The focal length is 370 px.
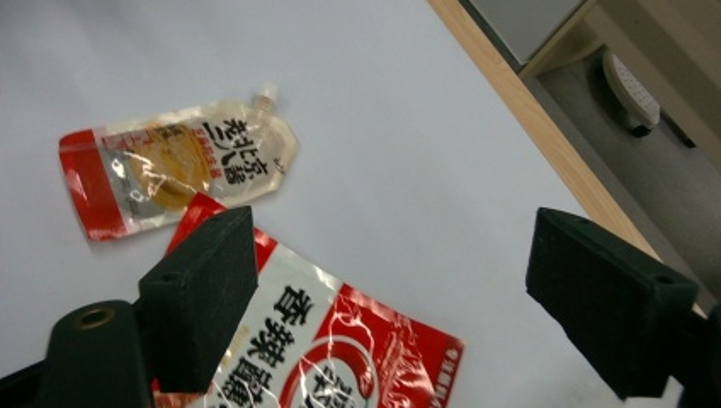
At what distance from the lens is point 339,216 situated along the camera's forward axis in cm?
30.8

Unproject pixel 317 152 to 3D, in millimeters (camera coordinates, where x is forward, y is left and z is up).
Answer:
(329, 38, 46)

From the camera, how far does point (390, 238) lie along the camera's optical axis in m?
0.315

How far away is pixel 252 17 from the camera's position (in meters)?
0.373

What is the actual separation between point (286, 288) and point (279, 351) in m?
0.042

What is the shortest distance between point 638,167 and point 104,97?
1.822 meters

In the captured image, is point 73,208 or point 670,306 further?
point 73,208

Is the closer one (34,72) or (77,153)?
(77,153)

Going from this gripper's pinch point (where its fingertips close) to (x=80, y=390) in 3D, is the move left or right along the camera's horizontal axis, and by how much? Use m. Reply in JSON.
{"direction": "left", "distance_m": 0.044}

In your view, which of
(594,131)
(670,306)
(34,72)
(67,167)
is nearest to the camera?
(670,306)

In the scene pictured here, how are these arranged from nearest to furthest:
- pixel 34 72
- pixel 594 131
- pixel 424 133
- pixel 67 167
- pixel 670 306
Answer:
pixel 670 306 < pixel 67 167 < pixel 34 72 < pixel 424 133 < pixel 594 131

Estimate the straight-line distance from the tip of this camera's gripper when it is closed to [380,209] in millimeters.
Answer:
212

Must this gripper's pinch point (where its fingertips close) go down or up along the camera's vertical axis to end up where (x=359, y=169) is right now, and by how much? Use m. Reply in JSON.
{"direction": "up", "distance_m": 0.038}

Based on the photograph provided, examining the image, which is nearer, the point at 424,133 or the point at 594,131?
the point at 424,133

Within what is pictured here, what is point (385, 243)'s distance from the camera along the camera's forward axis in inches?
12.24

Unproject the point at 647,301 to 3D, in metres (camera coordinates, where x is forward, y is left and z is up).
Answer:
(0.063, -0.049, -0.017)

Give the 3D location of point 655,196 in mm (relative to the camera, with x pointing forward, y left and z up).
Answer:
(1464, -1182, 29)

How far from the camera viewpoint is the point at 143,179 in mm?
251

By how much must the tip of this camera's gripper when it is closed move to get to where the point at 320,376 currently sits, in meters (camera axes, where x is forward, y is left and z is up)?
(0.137, 0.035, -0.111)

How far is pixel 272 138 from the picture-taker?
0.310 m

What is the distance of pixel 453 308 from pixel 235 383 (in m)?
0.175

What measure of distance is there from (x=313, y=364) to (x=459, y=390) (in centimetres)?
11.5

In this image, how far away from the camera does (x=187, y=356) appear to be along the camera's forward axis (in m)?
0.066

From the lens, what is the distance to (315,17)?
1.320 feet

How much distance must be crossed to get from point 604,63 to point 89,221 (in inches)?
78.27

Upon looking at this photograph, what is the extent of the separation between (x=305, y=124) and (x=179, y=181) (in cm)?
12.2

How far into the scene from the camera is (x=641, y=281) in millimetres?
64
